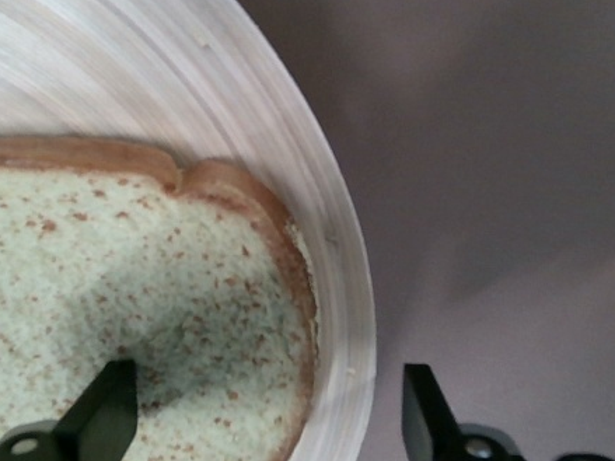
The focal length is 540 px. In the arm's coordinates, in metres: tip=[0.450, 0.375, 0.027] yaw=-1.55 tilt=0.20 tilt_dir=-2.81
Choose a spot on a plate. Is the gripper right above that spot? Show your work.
Plate: at (30, 3)
Spot straight below the gripper: (273, 382)
Error right in the picture ≈ -0.055 m
Error up in the picture ≈ 0.110 m
Picture right, in the arm's axes = (cos(yaw), sin(yaw)) = (cos(-1.55), sin(-1.55)) = (0.021, -1.000)
Picture up, in the arm's axes = (-sin(yaw), cos(yaw)) = (1.000, 0.021)
Move = error right × picture right + error up × picture up = -0.055 × (0.021, -1.000) + 0.110 × (1.000, 0.021) = (0.109, 0.057) m
Goal = tip + move = (0.450, 0.375) + (0.109, 0.057) = (0.559, 0.432) m
Length of the move = √(0.109² + 0.057²) = 0.123 m
Lined up (within 0.02 m)? 0.123 ≥ 0.02, so no
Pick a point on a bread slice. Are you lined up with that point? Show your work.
Bread slice: at (23, 262)
Spot straight below the gripper: (273, 382)
Error right in the picture ≈ -0.062 m
Error up in the picture ≈ 0.046 m
Picture right, in the arm's axes = (cos(yaw), sin(yaw)) = (cos(-1.55), sin(-1.55)) = (0.021, -1.000)
Picture up, in the arm's axes = (-sin(yaw), cos(yaw)) = (1.000, 0.021)
Move = error right × picture right + error up × picture up = -0.062 × (0.021, -1.000) + 0.046 × (1.000, 0.021) = (0.045, 0.063) m
Goal = tip + move = (0.450, 0.375) + (0.045, 0.063) = (0.495, 0.438) m
Length of the move = √(0.045² + 0.063²) = 0.077 m
Lined up (within 0.02 m)? 0.077 ≥ 0.02, so no
